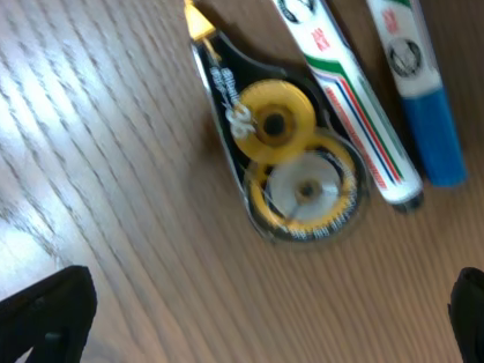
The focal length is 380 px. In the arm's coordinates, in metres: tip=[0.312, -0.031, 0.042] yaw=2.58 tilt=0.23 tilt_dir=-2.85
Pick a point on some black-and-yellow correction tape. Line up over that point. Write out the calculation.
Black-and-yellow correction tape: at (298, 168)
Where the gripper would land: (248, 210)
Offset right in the picture ≈ 0.018 m
Offset up in the picture ≈ 0.018 m
Picture right, in the arm's axes = (cos(yaw), sin(yaw)) = (cos(2.58), sin(2.58)) = (-0.846, 0.533)
Picture up, in the arm's axes = (-sin(yaw), cos(yaw)) = (-0.533, -0.846)
Move = offset right · picture right + offset up · picture up = 0.018 · (-0.846, 0.533) + 0.018 · (-0.533, -0.846) = (-0.025, -0.006) m
Target = tip + move = (0.312, -0.031) + (-0.025, -0.006) = (0.287, -0.037) m
Distance to move = √((-0.025)² + (-0.006)²) = 0.026 m
Lined up before moving (within 0.02 m)? 0.026 ≥ 0.02, so no
